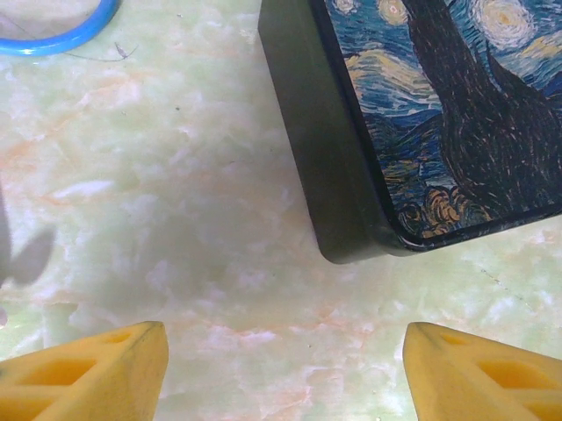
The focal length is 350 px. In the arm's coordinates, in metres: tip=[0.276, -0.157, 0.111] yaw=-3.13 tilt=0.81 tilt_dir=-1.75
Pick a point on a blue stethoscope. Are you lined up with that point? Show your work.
Blue stethoscope: at (57, 44)
Spot straight below the gripper: (249, 312)
Gap right in the picture ≈ -0.118 m
Gap up in the picture ≈ 0.145 m
Picture right, in the arm's axes = (cos(yaw), sin(yaw)) = (cos(-3.13), sin(-3.13)) = (-1.000, -0.012)
Picture up, in the arm's axes = (-sin(yaw), cos(yaw)) = (0.012, -1.000)
Move = gap right × picture right + gap up × picture up = -0.118 × (-1.000, -0.012) + 0.145 × (0.012, -1.000) = (0.120, -0.144) m
Goal = tip + move = (0.276, -0.157) + (0.120, -0.144) = (0.396, -0.301) m
Length of the move = √(0.120² + (-0.144)²) = 0.187 m
Lined up (within 0.02 m)? 0.187 ≥ 0.02, so no
